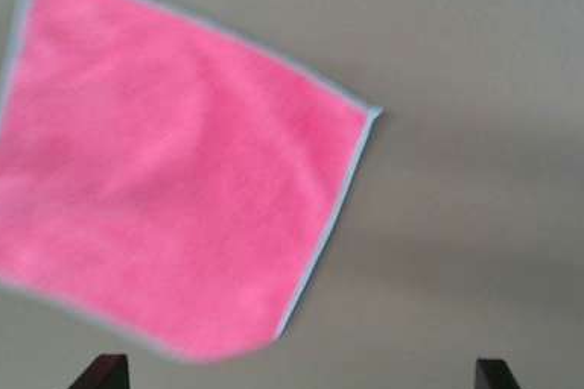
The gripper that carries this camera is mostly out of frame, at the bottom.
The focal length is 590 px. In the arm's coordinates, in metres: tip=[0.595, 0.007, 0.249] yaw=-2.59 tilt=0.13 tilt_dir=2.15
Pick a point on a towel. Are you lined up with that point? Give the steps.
Towel: pixel (165, 169)
Going straight down, the gripper lands at: (324, 158)
Error right in the picture: about -0.110 m
Error up in the picture: about -0.006 m
Picture right, in the arm's axes = (cos(yaw), sin(yaw)) = (cos(-2.59), sin(-2.59)) = (-0.852, -0.524)
Picture up, in the arm's axes = (-sin(yaw), cos(yaw)) = (0.524, -0.852)
Move = error right * picture right + error up * picture up = -0.110 * (-0.852, -0.524) + (-0.006) * (0.524, -0.852) = (0.091, 0.063) m
Goal = tip + move = (0.595, 0.007) + (0.091, 0.063) = (0.686, 0.070) m
Distance to move = sqrt(0.091^2 + 0.063^2) = 0.111 m
Lined up (within 0.02 m)? 0.111 >= 0.02, so no
